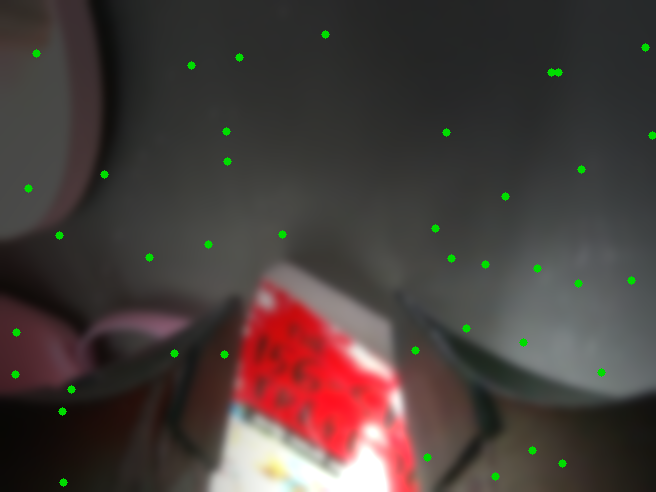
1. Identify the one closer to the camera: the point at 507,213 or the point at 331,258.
the point at 507,213
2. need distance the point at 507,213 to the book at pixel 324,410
~10.0 centimetres
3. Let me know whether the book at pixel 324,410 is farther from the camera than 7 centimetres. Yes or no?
yes
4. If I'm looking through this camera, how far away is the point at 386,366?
~14.4 centimetres
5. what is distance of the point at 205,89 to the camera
~15.9 centimetres
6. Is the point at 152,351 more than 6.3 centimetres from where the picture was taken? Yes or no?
yes
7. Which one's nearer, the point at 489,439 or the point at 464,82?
the point at 489,439
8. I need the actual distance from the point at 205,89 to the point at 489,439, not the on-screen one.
~15.4 centimetres
